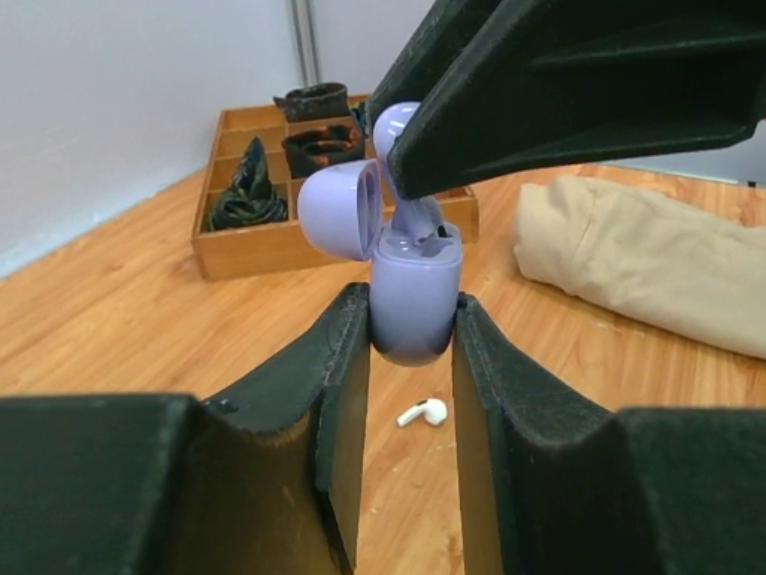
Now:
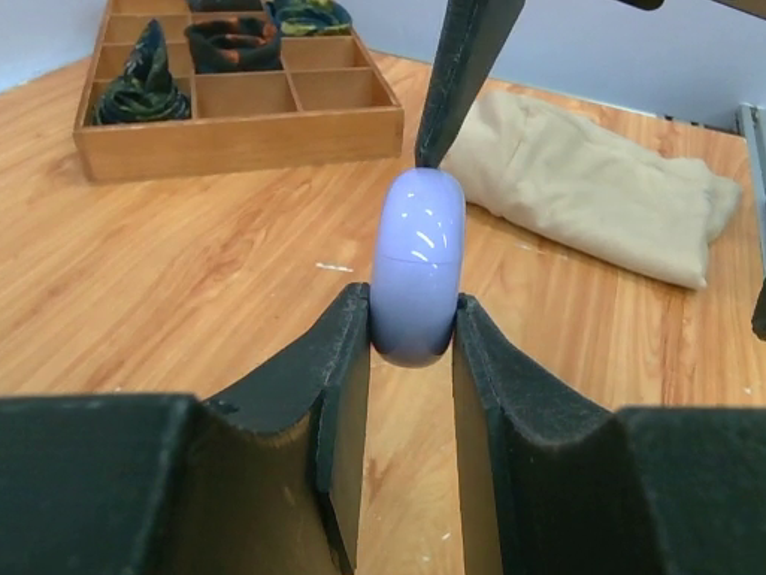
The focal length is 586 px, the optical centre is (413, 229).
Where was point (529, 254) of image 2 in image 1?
[605, 332]
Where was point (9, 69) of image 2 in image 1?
[141, 185]
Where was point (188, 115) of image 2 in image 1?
[286, 217]
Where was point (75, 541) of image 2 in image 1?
on the gripper
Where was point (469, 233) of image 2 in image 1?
[545, 313]
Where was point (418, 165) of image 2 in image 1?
moved
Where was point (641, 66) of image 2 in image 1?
hidden
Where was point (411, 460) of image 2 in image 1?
hidden
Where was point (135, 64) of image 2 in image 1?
[241, 177]
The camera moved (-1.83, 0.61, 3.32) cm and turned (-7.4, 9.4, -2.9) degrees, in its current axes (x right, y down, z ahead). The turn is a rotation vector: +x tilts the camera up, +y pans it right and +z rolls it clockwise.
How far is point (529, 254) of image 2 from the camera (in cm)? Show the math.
In image 1: (605, 332)
Lens distortion: small
With the camera's turn undone = (605, 332) rotated by (7.4, -9.4, 2.9) degrees = (498, 259)
Disparity in x = 498 - 529 = -31 px
Pixels from centre = 498 - 413 = 85 px
Depth = (focal length * move right - pixels from centre * move ahead) / disparity = (586 * (-1.83) - 85 * 3.32) / (-31) = (-1072.38 - 282.2) / (-31) = -1354.58 / (-31) = 43.7 cm
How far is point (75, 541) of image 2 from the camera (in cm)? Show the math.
In image 1: it moves with the camera, so can't triangulate
Depth by eye ~ 3.0 cm
